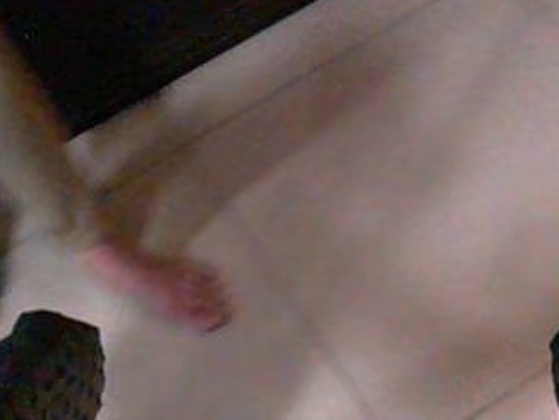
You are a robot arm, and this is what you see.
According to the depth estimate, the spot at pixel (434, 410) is 70.6cm from the camera.
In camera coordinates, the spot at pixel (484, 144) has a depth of 87.5cm.
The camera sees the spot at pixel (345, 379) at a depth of 74.9cm.
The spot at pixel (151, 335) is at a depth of 84.0cm.
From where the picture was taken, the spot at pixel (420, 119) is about 91.2cm away.
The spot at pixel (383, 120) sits 92.3cm from the camera.
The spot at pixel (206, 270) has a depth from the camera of 86.9cm.
